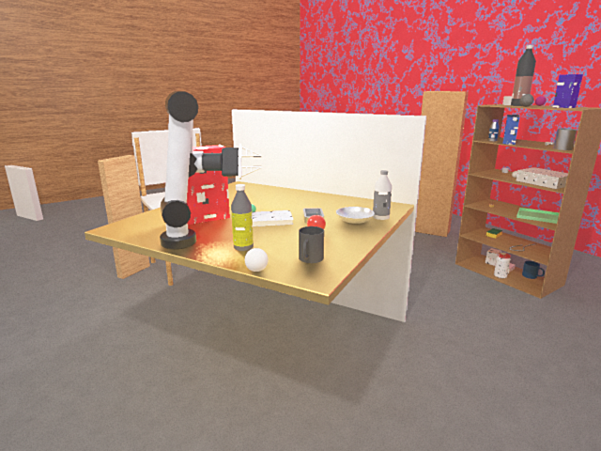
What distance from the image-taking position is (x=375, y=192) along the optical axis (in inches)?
62.09

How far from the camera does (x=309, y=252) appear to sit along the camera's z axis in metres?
1.193

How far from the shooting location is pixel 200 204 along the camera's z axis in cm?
153.4

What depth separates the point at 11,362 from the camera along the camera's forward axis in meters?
1.705

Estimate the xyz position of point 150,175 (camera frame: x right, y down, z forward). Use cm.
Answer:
(-93.9, -31.5, 249.5)

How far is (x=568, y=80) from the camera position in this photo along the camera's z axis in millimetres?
2010

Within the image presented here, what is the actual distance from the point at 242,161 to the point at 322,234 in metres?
1.115

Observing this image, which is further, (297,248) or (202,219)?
(202,219)

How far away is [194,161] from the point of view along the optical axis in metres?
1.336

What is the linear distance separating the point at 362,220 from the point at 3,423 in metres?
1.465

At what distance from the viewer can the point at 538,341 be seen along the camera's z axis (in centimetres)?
183.9

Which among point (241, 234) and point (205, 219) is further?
point (205, 219)

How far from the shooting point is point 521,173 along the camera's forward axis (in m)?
2.217

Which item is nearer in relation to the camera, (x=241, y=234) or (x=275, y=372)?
(x=241, y=234)

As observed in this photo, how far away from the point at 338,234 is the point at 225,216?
18.58 inches

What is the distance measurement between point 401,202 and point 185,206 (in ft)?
3.244

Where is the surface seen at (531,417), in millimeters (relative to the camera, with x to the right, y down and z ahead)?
(825, 685, 1420)
